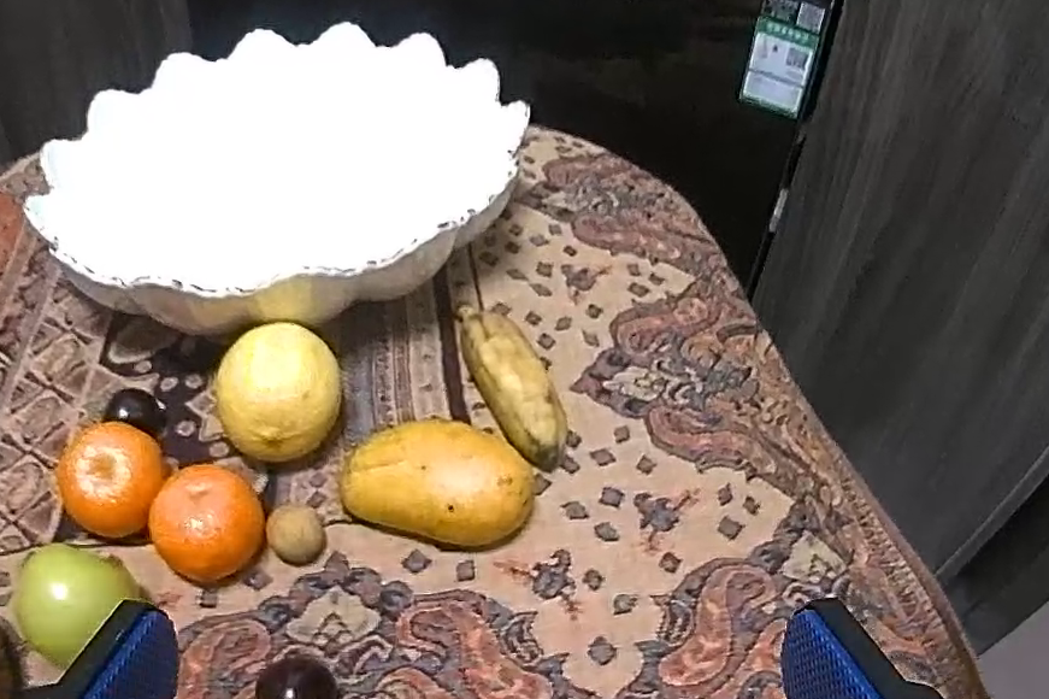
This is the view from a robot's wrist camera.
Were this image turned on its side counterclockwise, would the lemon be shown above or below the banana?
below

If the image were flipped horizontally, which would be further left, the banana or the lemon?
the banana

